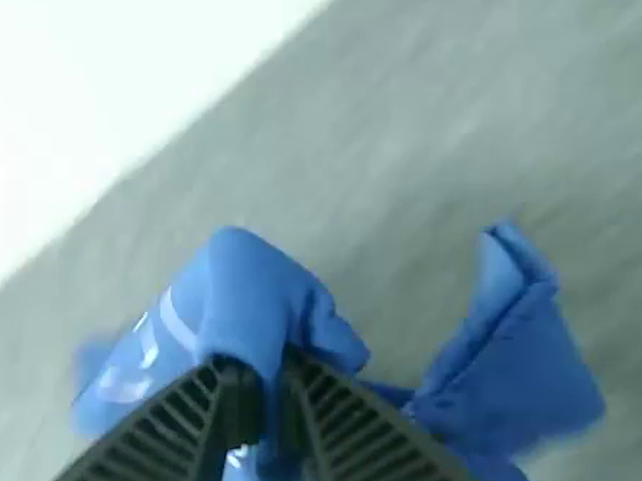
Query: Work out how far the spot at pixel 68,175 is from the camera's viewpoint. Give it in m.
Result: 0.496
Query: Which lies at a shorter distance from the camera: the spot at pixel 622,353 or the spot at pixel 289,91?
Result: spot at pixel 622,353
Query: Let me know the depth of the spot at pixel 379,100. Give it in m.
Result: 0.400
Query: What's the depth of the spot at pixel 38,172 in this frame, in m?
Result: 0.485
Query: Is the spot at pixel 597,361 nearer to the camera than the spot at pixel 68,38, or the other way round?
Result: spot at pixel 597,361
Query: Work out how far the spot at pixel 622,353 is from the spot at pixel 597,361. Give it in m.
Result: 0.011
